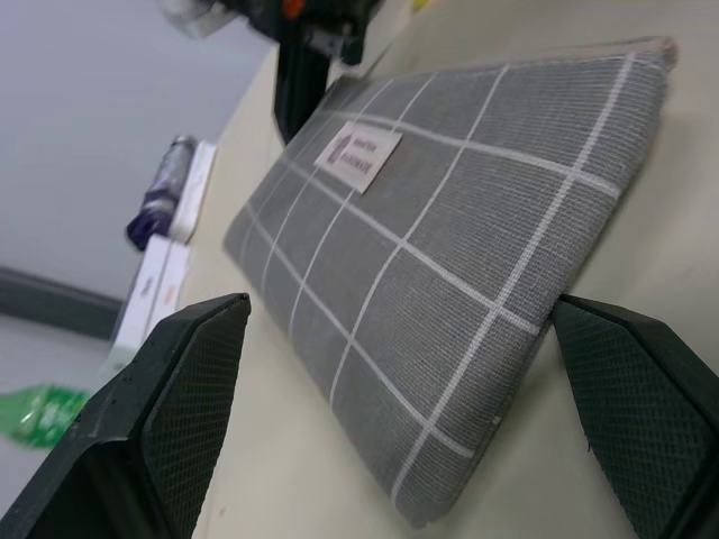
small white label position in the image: (357, 157)
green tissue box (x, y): Not in view
